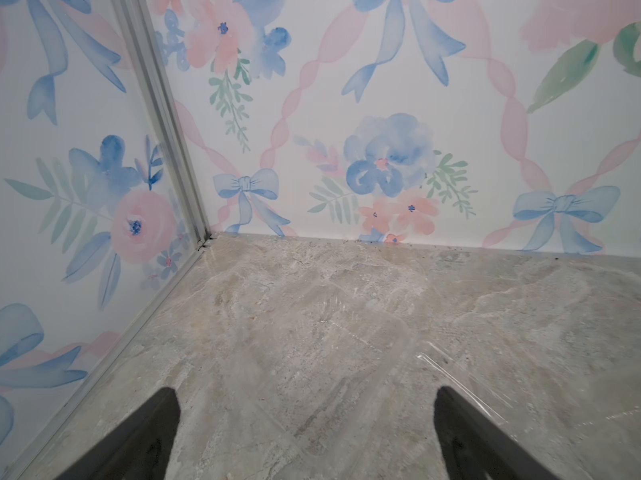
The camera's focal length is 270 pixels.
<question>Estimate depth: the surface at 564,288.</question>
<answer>42.1 cm</answer>
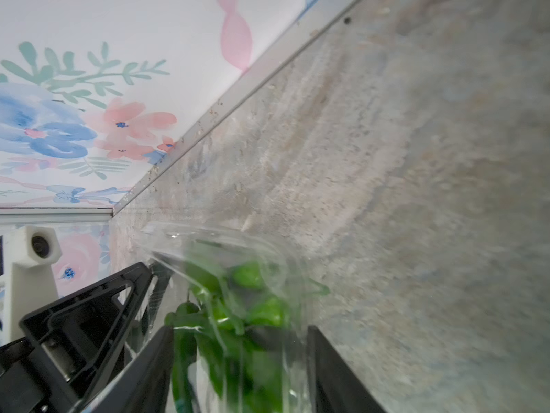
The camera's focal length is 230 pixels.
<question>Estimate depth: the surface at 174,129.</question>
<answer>27.8 cm</answer>
